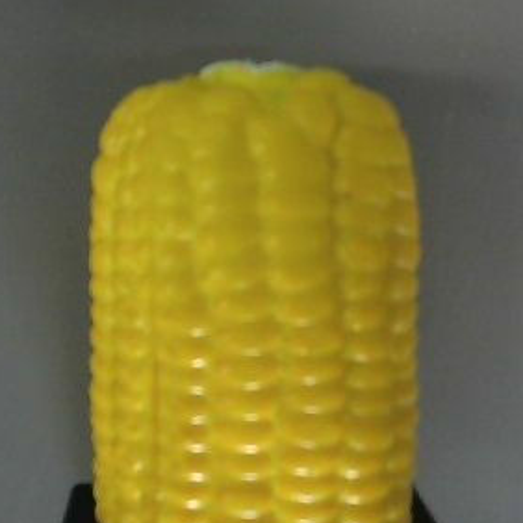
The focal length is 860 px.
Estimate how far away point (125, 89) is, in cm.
16.4
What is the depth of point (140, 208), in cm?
12.4
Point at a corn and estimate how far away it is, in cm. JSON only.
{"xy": [255, 262], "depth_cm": 11.8}
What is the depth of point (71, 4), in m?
0.164
